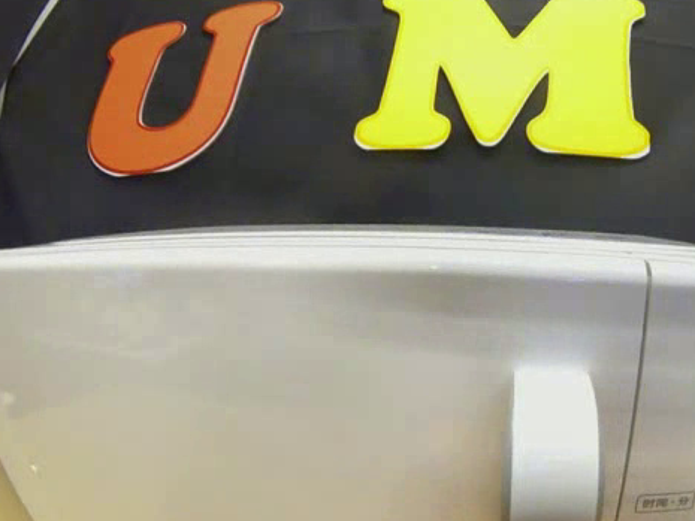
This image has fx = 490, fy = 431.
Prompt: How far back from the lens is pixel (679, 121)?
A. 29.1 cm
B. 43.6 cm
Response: B

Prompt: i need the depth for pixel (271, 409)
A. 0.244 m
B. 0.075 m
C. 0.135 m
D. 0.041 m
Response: C

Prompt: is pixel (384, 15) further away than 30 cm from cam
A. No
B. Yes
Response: B

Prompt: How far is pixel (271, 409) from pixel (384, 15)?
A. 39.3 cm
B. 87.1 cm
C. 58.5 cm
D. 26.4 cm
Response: C

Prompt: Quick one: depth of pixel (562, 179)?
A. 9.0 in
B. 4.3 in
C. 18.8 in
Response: C

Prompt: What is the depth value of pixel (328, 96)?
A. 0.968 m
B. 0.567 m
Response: B

